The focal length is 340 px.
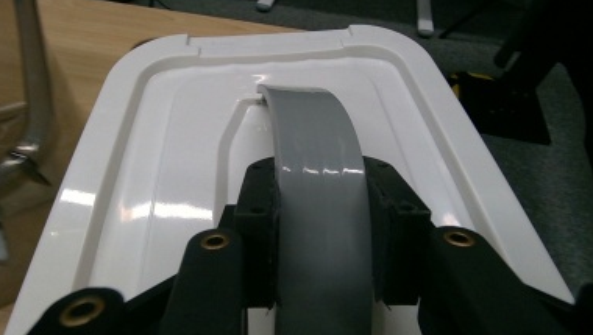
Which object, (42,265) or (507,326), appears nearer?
(507,326)

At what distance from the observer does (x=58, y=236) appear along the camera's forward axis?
0.499 ft

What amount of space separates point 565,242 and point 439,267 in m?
1.216

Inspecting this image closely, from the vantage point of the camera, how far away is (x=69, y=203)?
16.5 centimetres

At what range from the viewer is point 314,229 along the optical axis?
9.0 centimetres

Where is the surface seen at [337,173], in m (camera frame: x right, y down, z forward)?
(0.011, 0.002, 0.095)

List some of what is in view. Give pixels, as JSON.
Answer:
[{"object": "white lid", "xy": [155, 167]}]

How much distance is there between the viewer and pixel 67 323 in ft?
0.170

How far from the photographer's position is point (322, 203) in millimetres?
92

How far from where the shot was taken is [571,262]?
966 mm

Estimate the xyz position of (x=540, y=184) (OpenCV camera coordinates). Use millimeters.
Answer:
(794, 55, 1113)

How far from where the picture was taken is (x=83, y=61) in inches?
14.28

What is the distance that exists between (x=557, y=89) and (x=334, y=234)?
1.730 meters

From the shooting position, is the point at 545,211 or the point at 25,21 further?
the point at 545,211

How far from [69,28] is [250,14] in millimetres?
1318

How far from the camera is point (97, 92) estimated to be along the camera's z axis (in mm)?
337

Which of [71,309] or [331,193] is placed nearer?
[71,309]

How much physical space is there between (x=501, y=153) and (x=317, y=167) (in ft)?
4.246
